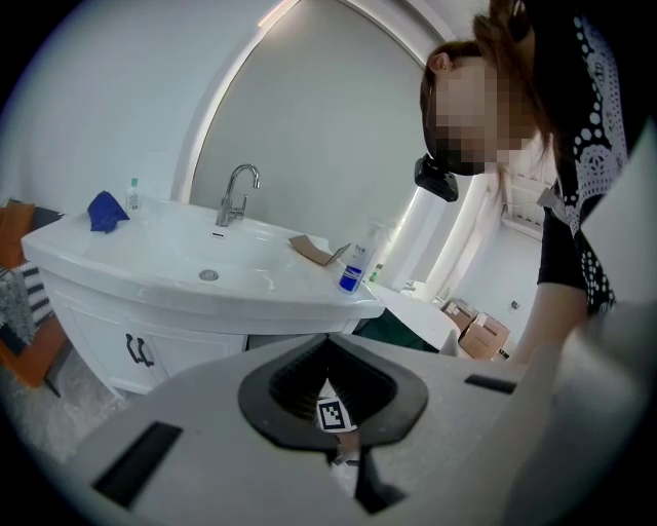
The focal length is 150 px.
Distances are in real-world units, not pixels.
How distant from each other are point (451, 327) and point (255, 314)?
1.50 meters

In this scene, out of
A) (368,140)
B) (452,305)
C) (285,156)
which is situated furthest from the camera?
(452,305)

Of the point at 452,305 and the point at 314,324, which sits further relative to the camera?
the point at 452,305

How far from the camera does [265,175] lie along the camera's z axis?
0.74 m

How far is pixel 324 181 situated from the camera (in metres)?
0.89

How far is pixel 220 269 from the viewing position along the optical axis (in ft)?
1.73

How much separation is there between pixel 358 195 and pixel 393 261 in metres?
0.70

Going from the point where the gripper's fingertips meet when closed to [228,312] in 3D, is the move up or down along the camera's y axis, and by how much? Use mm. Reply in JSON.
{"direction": "down", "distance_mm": 44}

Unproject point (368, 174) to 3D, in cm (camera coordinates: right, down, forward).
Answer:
(29.3, -60.1, 97.2)

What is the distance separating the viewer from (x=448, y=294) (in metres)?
2.24

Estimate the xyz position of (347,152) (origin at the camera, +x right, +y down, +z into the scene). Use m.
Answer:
(0.137, -0.679, 0.851)

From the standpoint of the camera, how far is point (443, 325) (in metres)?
1.00

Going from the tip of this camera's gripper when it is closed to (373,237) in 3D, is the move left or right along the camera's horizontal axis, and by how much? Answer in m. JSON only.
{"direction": "right", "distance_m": 0.125}

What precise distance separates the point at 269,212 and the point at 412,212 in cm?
119.6

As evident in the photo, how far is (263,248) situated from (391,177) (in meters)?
1.06

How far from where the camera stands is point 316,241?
787mm

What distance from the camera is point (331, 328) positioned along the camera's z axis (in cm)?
45.5

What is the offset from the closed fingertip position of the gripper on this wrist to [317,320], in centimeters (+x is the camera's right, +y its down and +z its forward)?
(-3.0, 11.0, 30.3)

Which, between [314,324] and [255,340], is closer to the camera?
[255,340]

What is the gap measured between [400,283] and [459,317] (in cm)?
163.9

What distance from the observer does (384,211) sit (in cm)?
117.3

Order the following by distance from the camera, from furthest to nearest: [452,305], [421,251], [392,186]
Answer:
[452,305]
[421,251]
[392,186]

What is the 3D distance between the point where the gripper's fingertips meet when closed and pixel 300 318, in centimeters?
24.5

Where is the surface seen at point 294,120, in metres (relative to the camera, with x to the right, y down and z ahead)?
(-0.169, -0.756, 0.658)

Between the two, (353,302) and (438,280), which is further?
(438,280)

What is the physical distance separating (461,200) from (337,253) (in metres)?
2.10

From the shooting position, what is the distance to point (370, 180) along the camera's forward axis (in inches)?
39.42
